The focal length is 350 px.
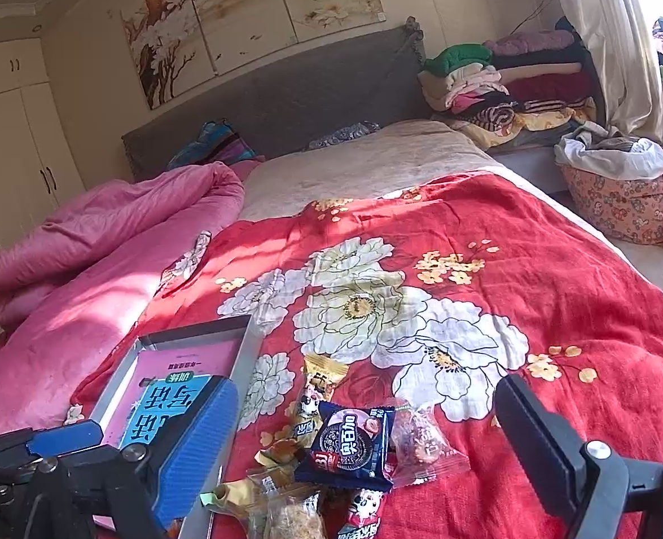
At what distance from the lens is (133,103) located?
2.129 metres

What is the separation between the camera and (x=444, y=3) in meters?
1.716

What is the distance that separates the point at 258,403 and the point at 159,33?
106.42 inches

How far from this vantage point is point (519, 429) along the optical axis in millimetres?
81

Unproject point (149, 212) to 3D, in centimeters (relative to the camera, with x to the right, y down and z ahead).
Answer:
(-52.6, -16.5, 88.9)

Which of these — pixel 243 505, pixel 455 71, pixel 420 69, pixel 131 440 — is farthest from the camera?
pixel 420 69

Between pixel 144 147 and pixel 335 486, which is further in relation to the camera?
pixel 144 147

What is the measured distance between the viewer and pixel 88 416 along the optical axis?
1.364 feet

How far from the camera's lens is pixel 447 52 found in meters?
1.453

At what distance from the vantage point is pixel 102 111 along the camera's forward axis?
214.7 cm

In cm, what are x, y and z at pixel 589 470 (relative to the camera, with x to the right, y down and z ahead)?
(5.9, 4.7, 5.3)

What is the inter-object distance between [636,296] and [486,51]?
1669mm

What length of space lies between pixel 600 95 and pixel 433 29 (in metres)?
1.201

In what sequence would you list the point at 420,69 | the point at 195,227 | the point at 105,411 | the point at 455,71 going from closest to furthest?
the point at 105,411, the point at 195,227, the point at 455,71, the point at 420,69

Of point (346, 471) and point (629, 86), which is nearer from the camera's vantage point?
point (346, 471)

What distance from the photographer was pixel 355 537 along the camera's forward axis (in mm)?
174

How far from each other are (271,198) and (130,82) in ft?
6.700

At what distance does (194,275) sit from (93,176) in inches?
102.24

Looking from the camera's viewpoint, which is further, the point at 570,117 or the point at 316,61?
the point at 316,61

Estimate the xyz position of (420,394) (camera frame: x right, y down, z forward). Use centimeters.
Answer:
(7.4, 10.7, 27.6)

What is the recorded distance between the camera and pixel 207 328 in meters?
0.460

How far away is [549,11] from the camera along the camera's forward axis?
1.360m

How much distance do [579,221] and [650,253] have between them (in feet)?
3.067
